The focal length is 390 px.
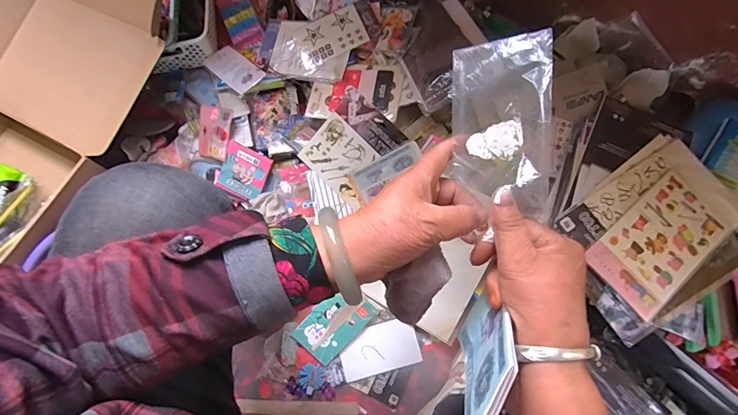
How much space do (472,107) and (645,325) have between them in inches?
18.24

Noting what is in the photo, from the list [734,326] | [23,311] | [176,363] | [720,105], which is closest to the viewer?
[23,311]

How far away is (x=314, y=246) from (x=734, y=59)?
2.641 ft

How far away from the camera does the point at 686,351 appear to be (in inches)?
24.69

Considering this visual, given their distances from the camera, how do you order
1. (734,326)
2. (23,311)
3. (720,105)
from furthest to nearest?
(720,105) → (734,326) → (23,311)

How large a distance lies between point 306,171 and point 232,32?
14.40 inches

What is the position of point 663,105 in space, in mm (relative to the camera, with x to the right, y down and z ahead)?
(590, -204, 774)

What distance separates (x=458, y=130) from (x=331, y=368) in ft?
1.849

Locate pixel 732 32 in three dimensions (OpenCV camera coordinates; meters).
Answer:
(0.575, -0.277, 0.611)

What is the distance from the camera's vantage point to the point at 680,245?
586 mm

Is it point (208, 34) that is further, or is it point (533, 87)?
point (208, 34)

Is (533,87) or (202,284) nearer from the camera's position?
(202,284)

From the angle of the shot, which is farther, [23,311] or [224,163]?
[224,163]

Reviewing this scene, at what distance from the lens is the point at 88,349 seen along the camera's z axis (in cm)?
24.0

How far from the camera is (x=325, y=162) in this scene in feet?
2.447

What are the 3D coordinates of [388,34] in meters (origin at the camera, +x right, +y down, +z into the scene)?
(0.039, -0.340, 0.758)

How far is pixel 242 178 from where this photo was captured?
0.757 meters

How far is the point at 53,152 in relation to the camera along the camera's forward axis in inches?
35.89

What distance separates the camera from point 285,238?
0.881 feet

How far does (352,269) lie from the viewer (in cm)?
26.6

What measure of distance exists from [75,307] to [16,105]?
0.816 metres

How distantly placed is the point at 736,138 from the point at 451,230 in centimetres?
68.4

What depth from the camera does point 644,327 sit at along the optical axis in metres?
0.544
